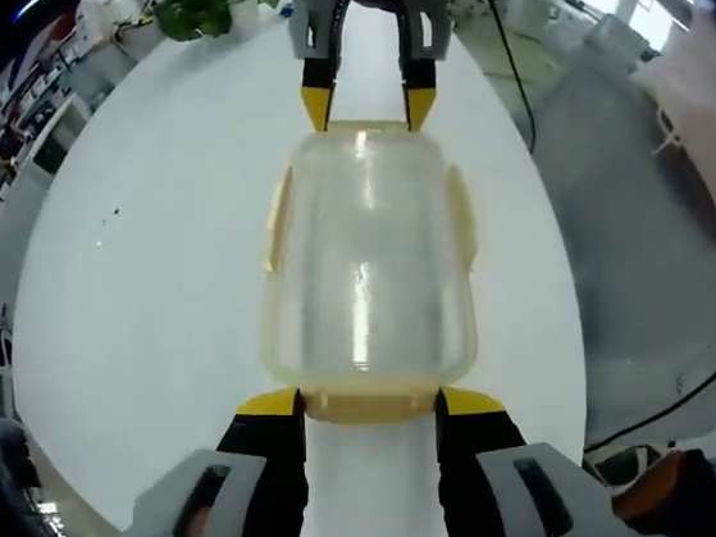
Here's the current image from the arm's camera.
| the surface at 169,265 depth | 24cm |
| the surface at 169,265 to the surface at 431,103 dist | 29cm |
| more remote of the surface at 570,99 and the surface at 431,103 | the surface at 570,99 |
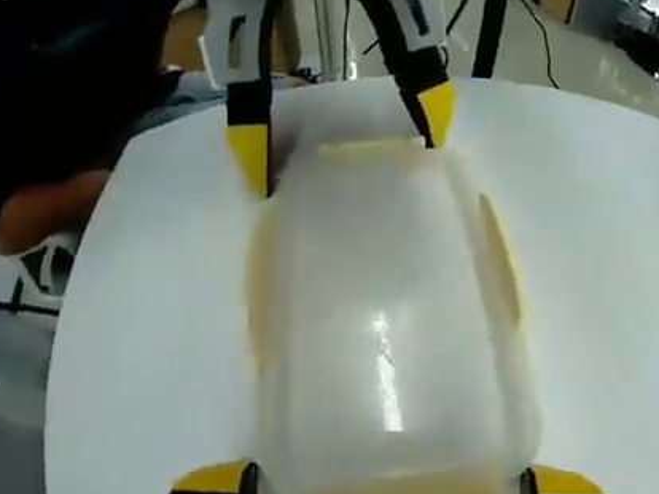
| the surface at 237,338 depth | 15cm |
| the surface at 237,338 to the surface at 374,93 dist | 21cm |
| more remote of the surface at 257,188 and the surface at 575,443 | the surface at 257,188 |
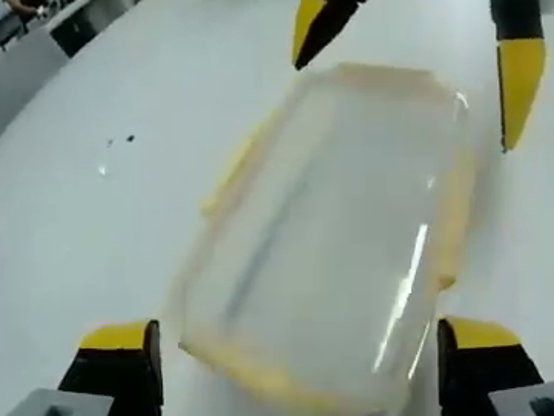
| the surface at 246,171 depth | 26cm |
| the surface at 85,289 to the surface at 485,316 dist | 30cm |
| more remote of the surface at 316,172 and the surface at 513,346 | the surface at 316,172 |
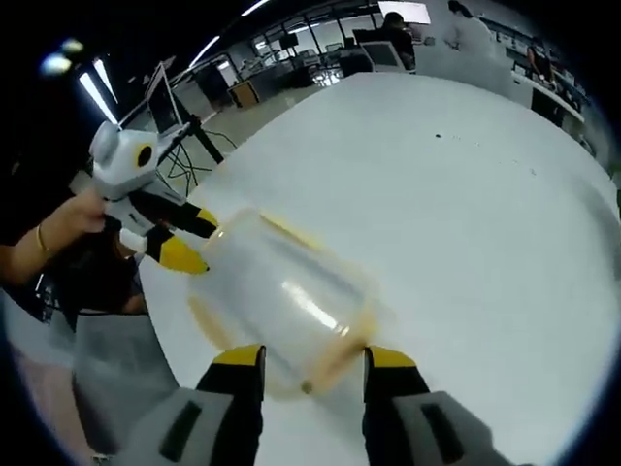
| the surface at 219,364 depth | 8cm |
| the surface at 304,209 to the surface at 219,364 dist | 24cm |
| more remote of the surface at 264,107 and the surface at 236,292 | the surface at 264,107 |
